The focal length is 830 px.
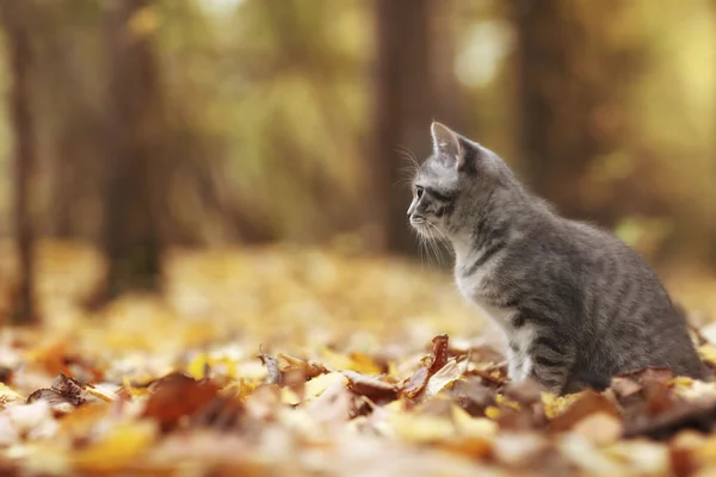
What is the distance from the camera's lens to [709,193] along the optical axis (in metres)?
11.9

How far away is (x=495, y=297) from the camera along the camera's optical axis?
112 inches

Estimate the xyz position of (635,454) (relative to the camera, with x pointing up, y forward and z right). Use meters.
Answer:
(-0.43, 1.64, 0.55)

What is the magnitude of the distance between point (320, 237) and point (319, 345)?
26.5ft

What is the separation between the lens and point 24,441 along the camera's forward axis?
6.81 ft

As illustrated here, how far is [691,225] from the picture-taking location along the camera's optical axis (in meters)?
11.8

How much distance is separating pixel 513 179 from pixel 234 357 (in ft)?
4.46

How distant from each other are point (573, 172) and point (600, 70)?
4.36 ft

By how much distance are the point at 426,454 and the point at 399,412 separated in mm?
547

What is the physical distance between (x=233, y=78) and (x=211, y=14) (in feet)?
3.09

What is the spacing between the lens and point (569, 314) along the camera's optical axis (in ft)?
8.83

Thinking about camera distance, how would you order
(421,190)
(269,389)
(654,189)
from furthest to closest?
(654,189) → (421,190) → (269,389)

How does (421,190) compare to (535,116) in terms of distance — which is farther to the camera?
(535,116)

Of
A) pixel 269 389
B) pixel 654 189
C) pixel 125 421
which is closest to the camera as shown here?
pixel 125 421

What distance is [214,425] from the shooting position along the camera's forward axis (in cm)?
189

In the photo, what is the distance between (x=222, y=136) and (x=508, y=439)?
30.8 feet

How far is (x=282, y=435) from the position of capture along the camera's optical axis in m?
1.72

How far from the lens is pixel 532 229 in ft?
9.45

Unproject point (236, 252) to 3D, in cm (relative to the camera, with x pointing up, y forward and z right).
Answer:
(-17, 1009, -147)

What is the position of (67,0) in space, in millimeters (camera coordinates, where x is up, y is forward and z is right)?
(2312, 8055, -2822)

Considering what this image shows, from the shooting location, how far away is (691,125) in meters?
11.9

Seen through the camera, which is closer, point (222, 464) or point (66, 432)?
point (222, 464)
